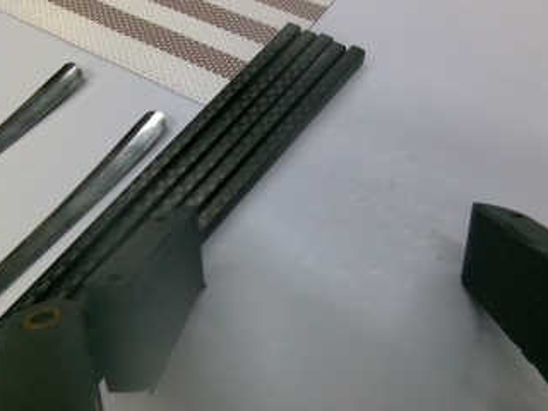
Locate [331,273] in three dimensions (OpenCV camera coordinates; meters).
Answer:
(0.016, 0.019, 0.103)

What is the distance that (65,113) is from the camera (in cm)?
13.8

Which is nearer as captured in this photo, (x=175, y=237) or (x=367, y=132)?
(x=175, y=237)

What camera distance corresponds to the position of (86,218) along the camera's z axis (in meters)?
0.12

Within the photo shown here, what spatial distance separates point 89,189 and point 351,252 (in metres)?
0.08

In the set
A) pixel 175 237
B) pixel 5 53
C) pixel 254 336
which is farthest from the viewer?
pixel 5 53

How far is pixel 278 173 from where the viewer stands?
4.72 inches

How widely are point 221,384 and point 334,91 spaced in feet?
0.33

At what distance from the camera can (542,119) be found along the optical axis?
123 mm

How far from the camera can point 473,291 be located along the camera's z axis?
0.10 metres

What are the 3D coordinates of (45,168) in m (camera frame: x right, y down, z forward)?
(-0.075, -0.012, 0.128)

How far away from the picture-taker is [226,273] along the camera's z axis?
10.6cm

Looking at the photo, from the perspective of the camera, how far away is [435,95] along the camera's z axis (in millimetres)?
131

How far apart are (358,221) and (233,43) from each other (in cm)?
9.1

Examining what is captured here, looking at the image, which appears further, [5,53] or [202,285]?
[5,53]

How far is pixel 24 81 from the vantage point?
0.486ft

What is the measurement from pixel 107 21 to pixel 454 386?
7.23 inches

